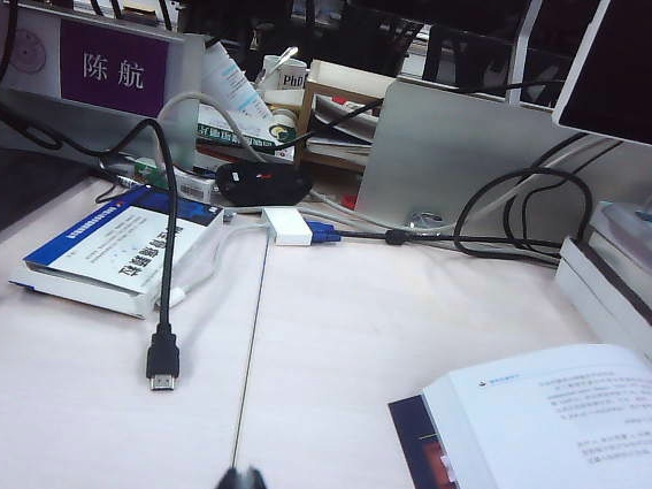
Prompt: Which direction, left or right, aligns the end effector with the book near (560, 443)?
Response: right

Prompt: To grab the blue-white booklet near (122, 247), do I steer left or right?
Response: left

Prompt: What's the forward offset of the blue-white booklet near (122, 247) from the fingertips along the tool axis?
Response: 31.9 cm

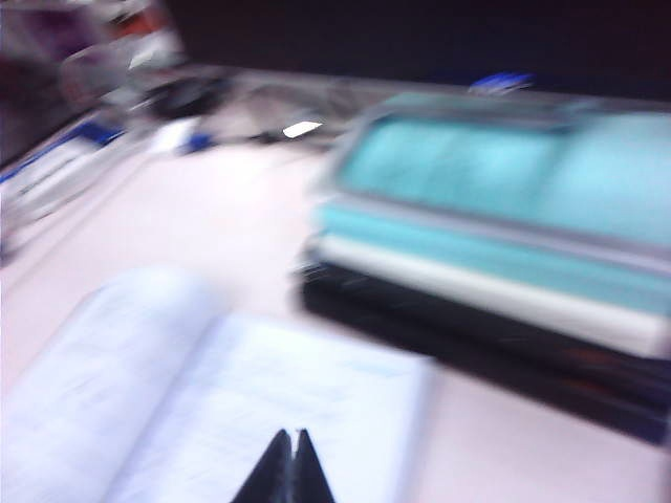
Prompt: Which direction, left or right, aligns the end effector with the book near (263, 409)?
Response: left

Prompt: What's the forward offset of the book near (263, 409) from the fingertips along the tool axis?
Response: 18.1 cm

